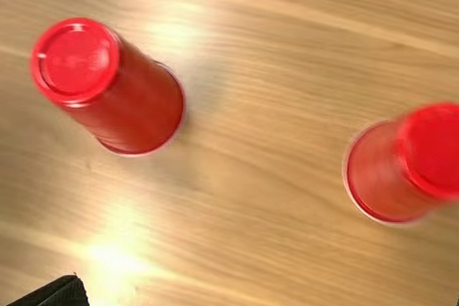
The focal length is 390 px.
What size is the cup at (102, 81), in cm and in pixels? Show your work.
Actual size ≈ 13.3 cm
Edges: (42, 36), (172, 134)
Size in the image = √((172 − 42)² + (134 − 36)²) = 163 px
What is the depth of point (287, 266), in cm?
34.4
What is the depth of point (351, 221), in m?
0.348
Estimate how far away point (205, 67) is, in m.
0.375
